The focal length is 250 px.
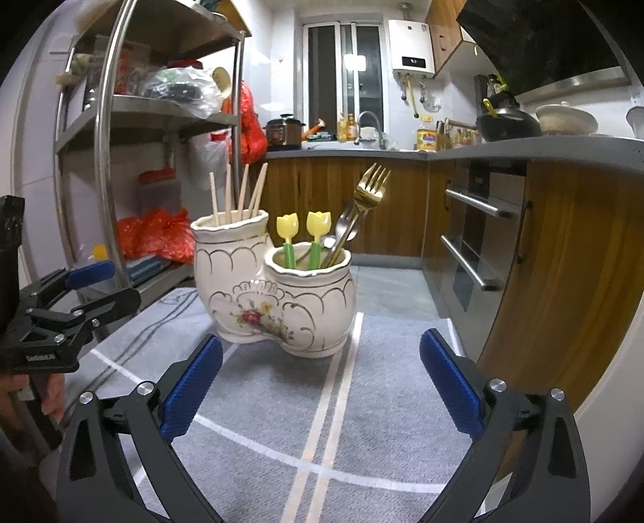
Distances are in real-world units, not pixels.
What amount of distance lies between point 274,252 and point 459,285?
861 millimetres

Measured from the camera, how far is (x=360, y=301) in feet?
4.256

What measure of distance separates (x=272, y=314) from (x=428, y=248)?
4.675 ft

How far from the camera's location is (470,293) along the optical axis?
746 millimetres

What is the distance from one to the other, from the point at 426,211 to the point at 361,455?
5.129 ft

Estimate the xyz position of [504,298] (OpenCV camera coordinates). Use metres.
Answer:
(0.471, 0.083, 0.515)

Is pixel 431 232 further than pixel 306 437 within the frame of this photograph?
Yes

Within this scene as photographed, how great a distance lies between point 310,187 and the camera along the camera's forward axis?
156.0 cm

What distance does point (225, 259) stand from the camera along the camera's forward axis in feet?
0.702

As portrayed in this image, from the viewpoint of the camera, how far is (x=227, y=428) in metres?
0.156

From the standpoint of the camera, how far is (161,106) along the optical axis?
39.4 cm

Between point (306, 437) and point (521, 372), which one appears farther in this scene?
point (521, 372)

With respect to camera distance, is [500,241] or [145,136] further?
[145,136]

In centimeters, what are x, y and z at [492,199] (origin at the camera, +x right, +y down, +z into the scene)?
(50.0, -19.8, 59.0)

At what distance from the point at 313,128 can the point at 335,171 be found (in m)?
0.804

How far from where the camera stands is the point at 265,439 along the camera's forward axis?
0.151 metres

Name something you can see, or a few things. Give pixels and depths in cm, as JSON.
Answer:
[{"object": "twin-pot holder", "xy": [278, 297], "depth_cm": 21.3}, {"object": "steel rack", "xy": [160, 108], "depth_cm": 39.5}]

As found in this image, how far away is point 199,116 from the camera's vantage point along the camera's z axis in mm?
521
